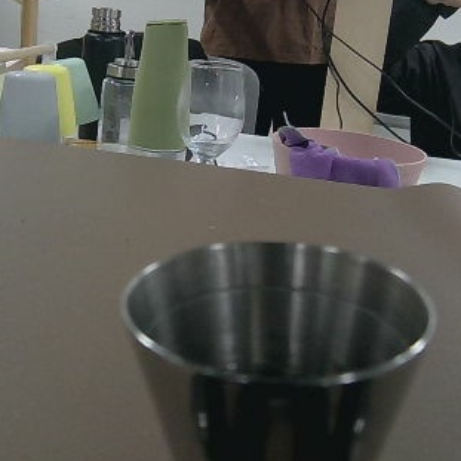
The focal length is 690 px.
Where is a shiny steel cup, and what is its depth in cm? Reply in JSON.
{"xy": [280, 352], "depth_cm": 12.9}
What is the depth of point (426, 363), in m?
0.350
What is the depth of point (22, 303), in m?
0.371
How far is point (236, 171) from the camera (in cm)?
67.6
